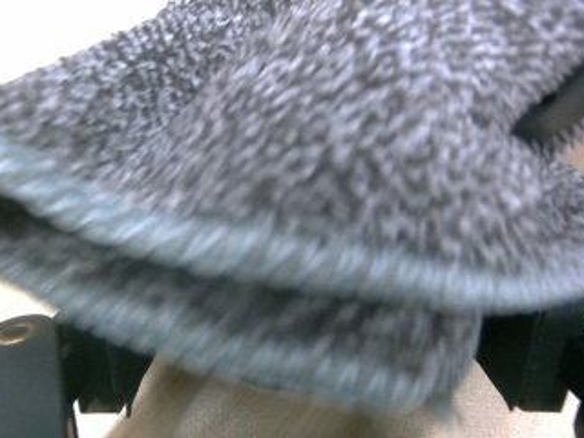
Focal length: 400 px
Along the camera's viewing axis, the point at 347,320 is 65 millimetres out.
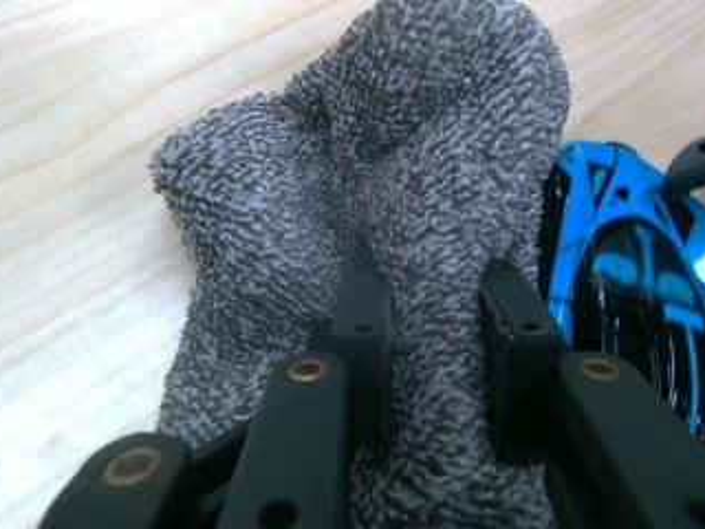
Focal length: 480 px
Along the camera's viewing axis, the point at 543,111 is 85 millimetres out.
